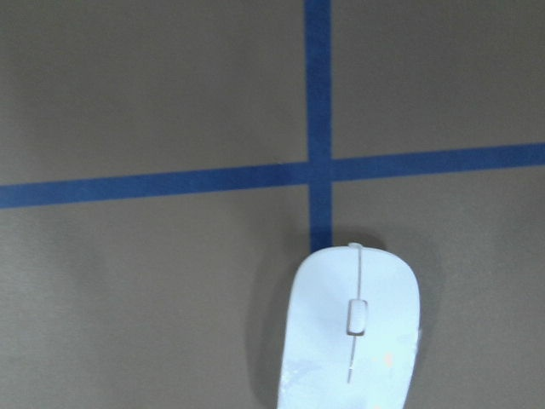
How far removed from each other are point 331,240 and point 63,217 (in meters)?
0.119

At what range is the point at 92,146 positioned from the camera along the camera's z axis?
0.545 feet

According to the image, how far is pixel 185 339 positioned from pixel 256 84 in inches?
4.91

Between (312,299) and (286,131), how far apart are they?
0.072 m

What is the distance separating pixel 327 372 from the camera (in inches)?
6.93

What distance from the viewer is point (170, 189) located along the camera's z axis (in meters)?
0.171

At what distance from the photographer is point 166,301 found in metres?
0.187

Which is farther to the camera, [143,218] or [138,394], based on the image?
[138,394]

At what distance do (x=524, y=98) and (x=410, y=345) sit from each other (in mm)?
118

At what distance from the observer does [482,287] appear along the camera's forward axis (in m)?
0.193

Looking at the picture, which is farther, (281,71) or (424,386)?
(424,386)

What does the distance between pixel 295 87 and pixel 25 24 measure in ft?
0.352

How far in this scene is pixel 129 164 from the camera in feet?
0.553

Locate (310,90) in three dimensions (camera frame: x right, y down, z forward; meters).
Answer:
(0.016, -0.048, 0.163)

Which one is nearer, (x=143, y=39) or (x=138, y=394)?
(x=143, y=39)

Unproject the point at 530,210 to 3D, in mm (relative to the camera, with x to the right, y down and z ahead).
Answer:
(119, 2, 182)

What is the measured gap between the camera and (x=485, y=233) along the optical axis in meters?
0.185

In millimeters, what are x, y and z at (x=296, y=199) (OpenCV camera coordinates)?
(11, -3, 175)

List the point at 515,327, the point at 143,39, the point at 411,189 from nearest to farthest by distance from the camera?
the point at 143,39, the point at 411,189, the point at 515,327

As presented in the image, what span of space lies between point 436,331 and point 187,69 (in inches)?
6.74

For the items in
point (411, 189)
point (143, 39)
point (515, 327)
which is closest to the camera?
point (143, 39)

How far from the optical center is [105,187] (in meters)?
0.170

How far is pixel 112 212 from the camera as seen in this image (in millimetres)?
173
